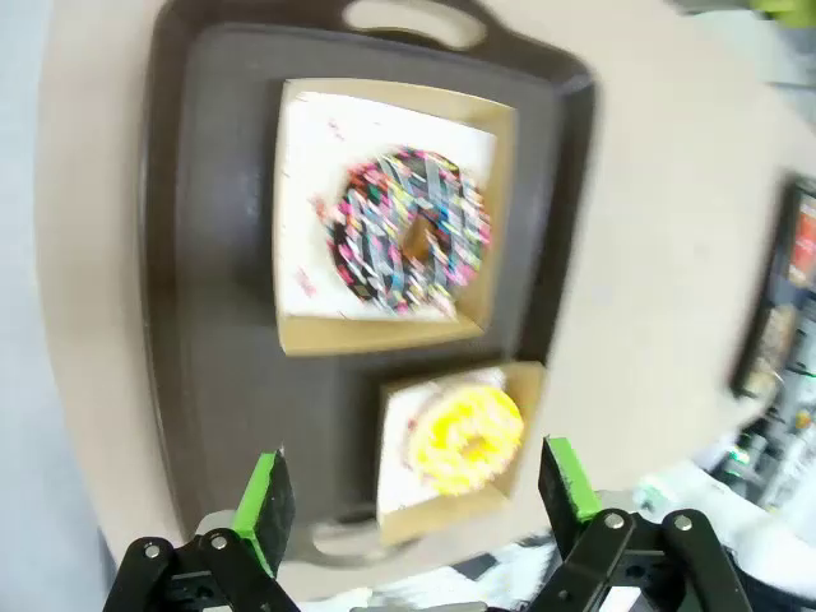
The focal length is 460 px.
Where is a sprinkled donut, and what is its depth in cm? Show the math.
Position in the image: (409, 184)
Edges: (379, 305), (440, 155)
Apparent size = √((440 - 379)² + (305 - 155)²) = 162 px
Real size ≈ 8.8 cm
Distance from the camera = focal length · real size / apparent size = 460 · 8.8 / 162 = 25.0 cm
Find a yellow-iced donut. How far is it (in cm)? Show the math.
Position in the image: (466, 439)
Edges: (427, 481), (504, 393)
Apparent size = √((504 - 427)² + (481 - 393)²) = 117 px
Real size ≈ 8.9 cm
Distance from the camera = focal length · real size / apparent size = 460 · 8.9 / 117 = 35.0 cm
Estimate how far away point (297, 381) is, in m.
0.295
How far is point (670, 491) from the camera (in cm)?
85.5
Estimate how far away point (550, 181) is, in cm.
32.1
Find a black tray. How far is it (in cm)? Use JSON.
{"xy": [233, 398], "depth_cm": 28.0}
